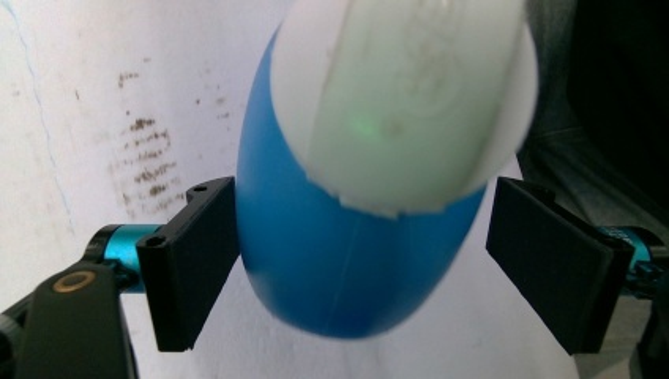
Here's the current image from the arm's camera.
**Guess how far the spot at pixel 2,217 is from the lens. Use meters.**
0.221 m.

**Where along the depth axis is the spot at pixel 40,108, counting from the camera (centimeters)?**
Somewhere near 22.5 cm.

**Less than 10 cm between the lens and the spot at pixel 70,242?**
No.

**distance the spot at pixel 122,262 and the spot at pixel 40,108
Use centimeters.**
22.2 cm

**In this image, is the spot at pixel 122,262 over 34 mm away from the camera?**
Yes.

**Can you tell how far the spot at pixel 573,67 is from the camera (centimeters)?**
Roughly 32.4 cm from the viewpoint.

